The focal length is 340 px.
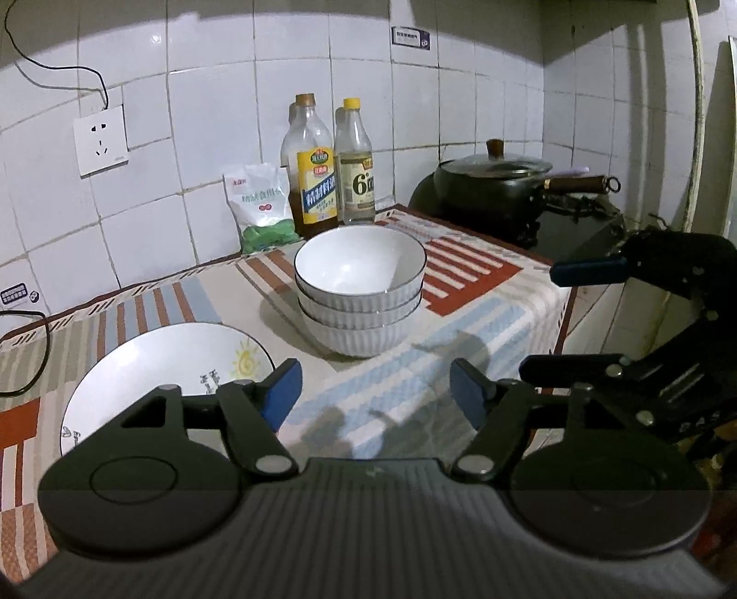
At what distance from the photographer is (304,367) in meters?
0.33

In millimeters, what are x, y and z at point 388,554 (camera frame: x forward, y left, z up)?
(39, -2, -39)

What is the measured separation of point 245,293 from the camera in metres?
0.45

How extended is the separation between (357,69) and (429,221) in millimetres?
349

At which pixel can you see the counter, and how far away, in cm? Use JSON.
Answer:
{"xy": [461, 295], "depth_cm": 43.1}

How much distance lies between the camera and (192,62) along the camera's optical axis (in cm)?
40.9

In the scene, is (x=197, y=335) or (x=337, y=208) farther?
(x=337, y=208)

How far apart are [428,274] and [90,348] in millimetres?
490

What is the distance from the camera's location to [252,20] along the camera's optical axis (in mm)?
432

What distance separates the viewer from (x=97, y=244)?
1.387ft

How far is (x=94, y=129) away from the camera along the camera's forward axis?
34.9 centimetres

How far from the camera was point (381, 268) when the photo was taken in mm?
361

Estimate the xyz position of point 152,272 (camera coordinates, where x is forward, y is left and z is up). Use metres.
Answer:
(0.504, 0.374, 0.020)

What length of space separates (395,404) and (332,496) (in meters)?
0.24

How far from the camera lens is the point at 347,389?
11.75 inches

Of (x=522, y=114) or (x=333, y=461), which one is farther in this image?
(x=522, y=114)

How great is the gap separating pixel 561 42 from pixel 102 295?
150.1 centimetres

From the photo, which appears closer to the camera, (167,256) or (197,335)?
(197,335)
